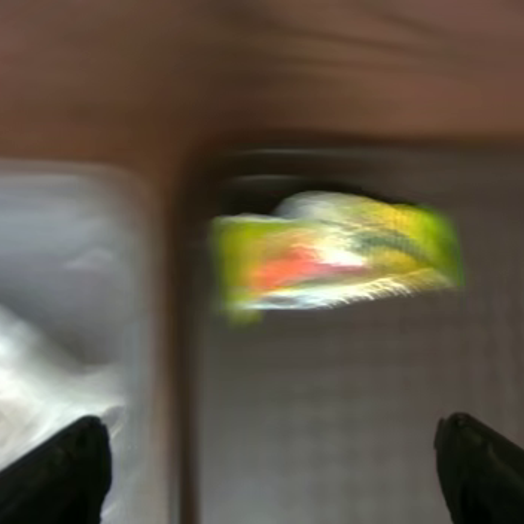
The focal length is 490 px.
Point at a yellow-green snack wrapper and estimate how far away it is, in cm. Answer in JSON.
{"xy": [347, 247], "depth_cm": 25.9}
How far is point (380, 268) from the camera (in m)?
0.263
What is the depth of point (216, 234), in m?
0.263
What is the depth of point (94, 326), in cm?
24.9
